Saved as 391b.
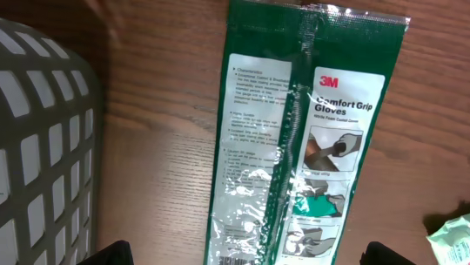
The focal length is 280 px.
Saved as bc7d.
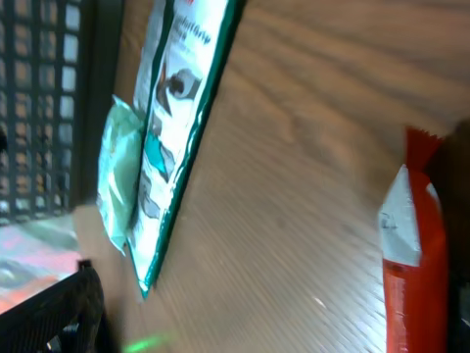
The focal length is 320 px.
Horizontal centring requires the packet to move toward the left.
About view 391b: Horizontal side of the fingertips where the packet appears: right
